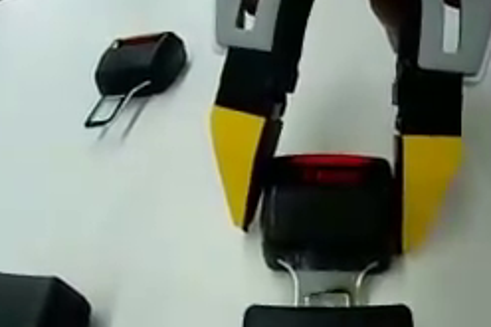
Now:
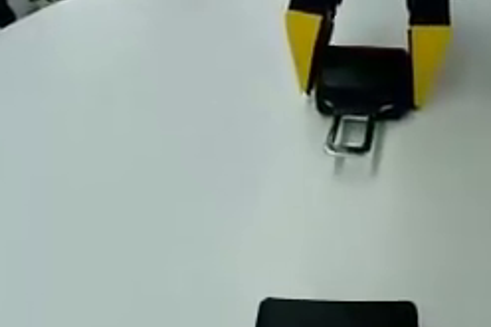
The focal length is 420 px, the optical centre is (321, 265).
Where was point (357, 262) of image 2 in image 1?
[82, 232]
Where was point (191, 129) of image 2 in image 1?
[13, 129]
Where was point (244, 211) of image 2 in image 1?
[23, 195]
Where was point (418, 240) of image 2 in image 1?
[135, 210]
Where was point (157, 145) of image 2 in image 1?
out of view
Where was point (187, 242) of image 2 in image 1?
out of view
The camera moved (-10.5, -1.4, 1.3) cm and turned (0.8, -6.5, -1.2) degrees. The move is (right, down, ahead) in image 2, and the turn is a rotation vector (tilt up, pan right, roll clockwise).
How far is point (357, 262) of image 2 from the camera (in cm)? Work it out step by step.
Same point in image 1: (82, 232)
Lens distortion: too large to triangulate
Estimated depth ≈ 17.1 cm
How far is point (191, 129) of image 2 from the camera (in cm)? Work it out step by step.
Same point in image 1: (13, 129)
Lens distortion: too large to triangulate
Estimated depth ≈ 23.0 cm
